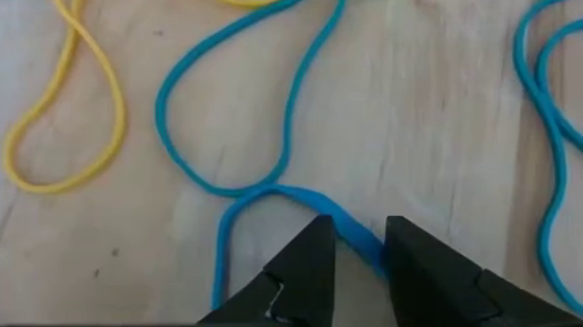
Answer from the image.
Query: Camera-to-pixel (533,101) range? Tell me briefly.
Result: Looks like 0.115 meters.
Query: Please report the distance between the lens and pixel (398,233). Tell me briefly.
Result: About 0.094 meters.
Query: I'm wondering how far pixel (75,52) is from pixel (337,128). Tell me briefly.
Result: Around 0.082 meters, point to point.
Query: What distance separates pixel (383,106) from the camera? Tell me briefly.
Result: 0.119 meters.
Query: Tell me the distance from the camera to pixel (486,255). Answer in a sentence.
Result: It's roughly 0.105 meters from the lens.
